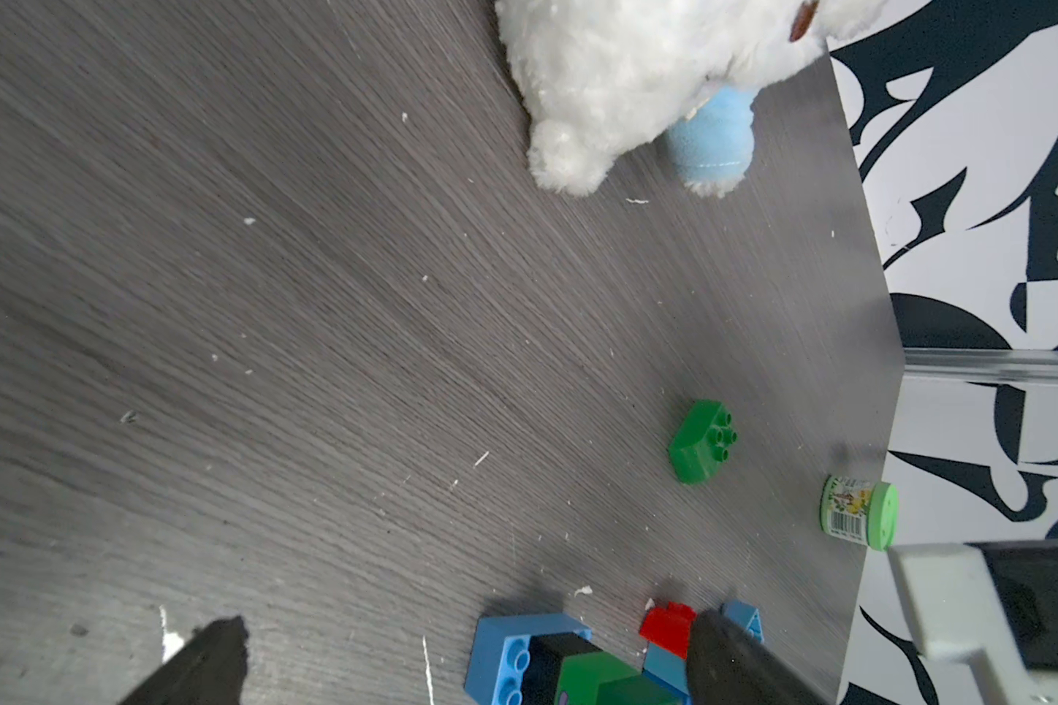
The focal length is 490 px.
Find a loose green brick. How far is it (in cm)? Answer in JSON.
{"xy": [699, 443], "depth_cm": 31.6}
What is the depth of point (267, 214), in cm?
16.0
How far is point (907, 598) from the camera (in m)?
0.152
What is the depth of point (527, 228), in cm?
23.3
